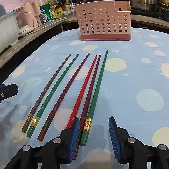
Q1. Which sits in front relative to the camera, the pink holder at column 104, row 21 or the tablecloth at column 153, row 75? Return JSON.
A1. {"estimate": "tablecloth"}

Q2. How far does the camera sit from point column 40, row 42 (meters)? Return JSON.
A2. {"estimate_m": 0.629}

Q3. Camera-to-red stick at column 84, row 89 range (meters)? Return JSON.
A3. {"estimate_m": 0.193}

Q4. how much behind point column 76, row 163 is the outer green stick at column 93, row 102
Report lengths in meters. Return JSON.
A4. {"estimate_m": 0.060}

Q5. Point column 142, row 102 closer than 0.1 metres to the lens? Return JSON.
A5. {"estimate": false}

